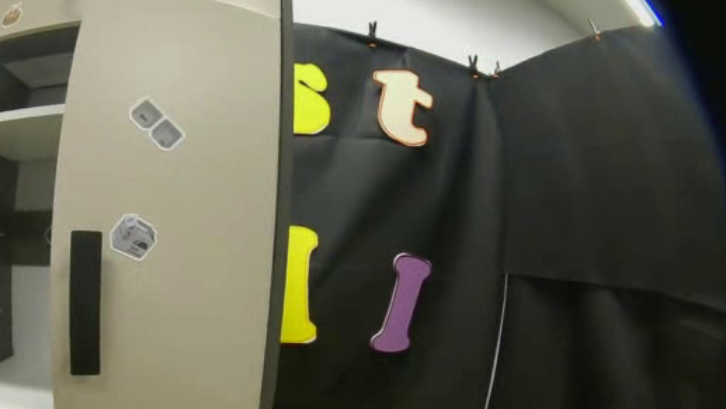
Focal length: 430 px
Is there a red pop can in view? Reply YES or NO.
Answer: NO
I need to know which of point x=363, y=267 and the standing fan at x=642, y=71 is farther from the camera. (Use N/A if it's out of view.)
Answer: N/A
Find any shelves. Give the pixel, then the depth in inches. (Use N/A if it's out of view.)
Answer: x=14, y=132, 19 in
